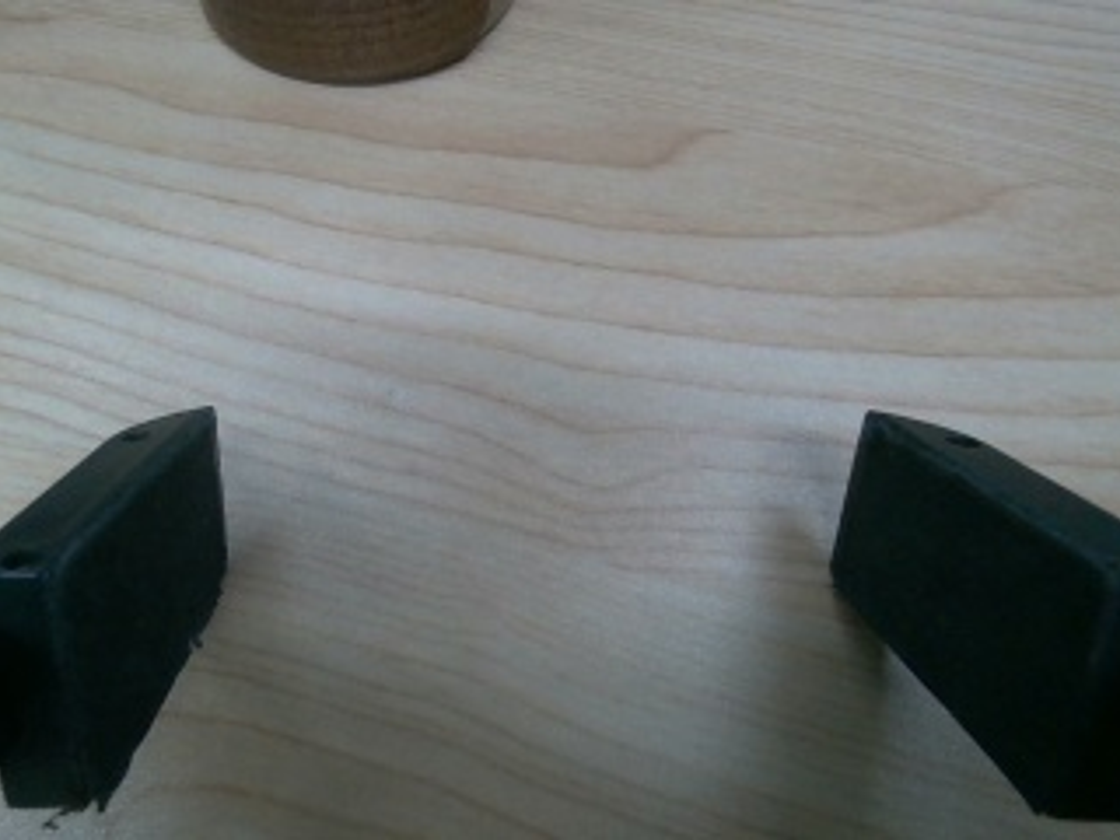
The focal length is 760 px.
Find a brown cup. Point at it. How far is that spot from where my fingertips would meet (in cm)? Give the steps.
Where the fingertips would meet: at (513, 463), depth ~ 11.2 cm
Brown cup: at (344, 43), depth ~ 13.6 cm
Ahead = object depth - fingertip depth = 13.6 - 11.2 = 2.4 cm
Right of the fingertips ~ -2.8 cm
Down from the fingertips ~ -7.4 cm
Distance = sqrt(ahead**2 + right**2 + down**2) = sqrt(2.4**2 + (-2.8)**2 + (-7.4)**2) = 8.3 cm
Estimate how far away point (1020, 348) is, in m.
0.117
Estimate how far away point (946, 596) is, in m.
0.073
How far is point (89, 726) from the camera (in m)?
0.062
